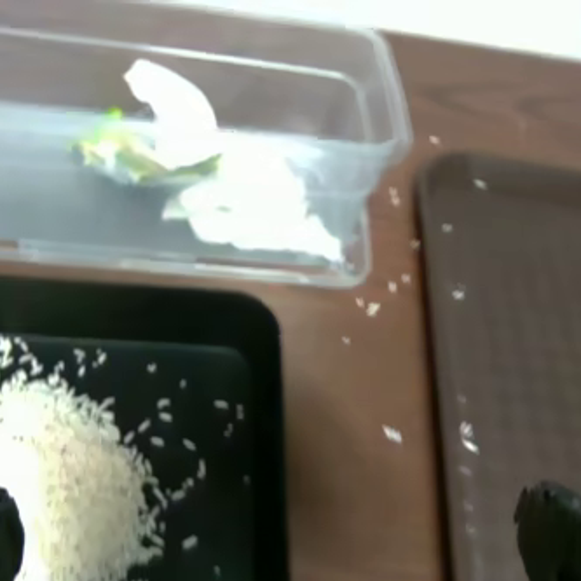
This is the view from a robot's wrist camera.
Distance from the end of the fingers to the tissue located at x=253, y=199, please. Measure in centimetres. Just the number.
23.9

